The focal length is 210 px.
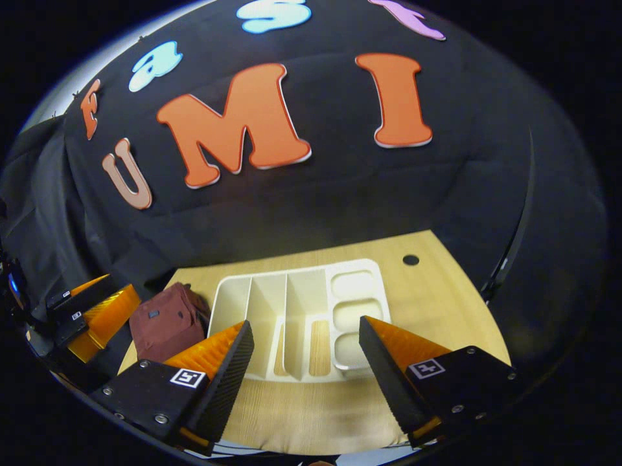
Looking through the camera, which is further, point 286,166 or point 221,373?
point 286,166

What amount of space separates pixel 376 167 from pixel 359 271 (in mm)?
300

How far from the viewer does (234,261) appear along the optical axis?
0.763m

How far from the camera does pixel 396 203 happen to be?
0.572m

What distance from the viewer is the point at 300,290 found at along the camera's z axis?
0.450 meters

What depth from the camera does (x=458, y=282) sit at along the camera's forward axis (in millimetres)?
462

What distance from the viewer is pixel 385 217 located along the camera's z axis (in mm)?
613

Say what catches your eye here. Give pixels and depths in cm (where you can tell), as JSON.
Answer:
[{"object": "table", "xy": [300, 414]}, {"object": "white compartment tray", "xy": [300, 310], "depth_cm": 48.4}, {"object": "schoolbag", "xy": [165, 323], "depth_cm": 42.6}]

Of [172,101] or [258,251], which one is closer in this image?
[172,101]

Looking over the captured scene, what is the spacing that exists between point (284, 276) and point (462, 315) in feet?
1.492

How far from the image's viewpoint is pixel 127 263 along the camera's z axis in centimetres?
68.3

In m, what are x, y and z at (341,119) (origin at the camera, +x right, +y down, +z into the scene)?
(0.073, -0.285, 0.392)

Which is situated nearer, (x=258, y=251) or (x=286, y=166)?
(x=286, y=166)

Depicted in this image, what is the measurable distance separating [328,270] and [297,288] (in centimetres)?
10.2

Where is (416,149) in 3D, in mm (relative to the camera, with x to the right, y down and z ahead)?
(271, -240, 440)

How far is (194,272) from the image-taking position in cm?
77.0

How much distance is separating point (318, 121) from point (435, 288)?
0.556 meters

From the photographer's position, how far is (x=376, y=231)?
662 millimetres
